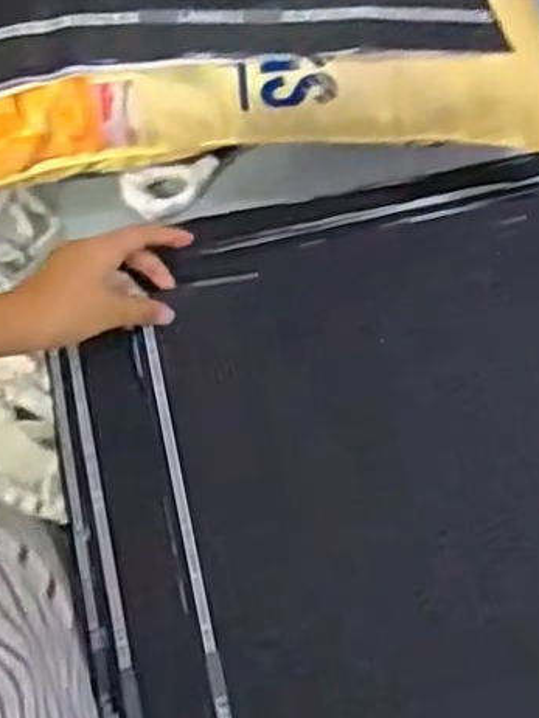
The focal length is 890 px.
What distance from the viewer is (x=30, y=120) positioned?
1.857ft

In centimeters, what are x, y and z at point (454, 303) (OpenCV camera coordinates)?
(13.3, -4.0, 63.5)

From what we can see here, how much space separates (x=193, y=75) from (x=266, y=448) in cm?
25.4

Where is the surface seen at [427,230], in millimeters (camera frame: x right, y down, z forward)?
(119, -96, 655)

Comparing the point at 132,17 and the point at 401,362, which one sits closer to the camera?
the point at 132,17

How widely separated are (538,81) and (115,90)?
11.03 inches

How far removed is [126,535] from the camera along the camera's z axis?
59.3cm

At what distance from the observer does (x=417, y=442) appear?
0.62 metres

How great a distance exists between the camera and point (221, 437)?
0.62 m

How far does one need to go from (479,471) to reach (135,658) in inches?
9.91

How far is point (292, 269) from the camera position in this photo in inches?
25.43

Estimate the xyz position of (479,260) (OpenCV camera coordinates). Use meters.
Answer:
(0.154, -0.073, 0.643)

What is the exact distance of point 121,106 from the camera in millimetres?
563

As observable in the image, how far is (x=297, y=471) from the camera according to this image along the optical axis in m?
0.62

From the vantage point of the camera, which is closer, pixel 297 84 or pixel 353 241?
pixel 297 84

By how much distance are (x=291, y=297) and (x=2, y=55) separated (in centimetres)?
25.2

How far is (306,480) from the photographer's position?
62.0 centimetres

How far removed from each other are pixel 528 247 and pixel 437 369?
0.11m

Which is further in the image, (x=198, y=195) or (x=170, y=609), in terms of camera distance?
(x=198, y=195)

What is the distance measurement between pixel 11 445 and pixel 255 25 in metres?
0.83

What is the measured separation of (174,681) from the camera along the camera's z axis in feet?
1.87
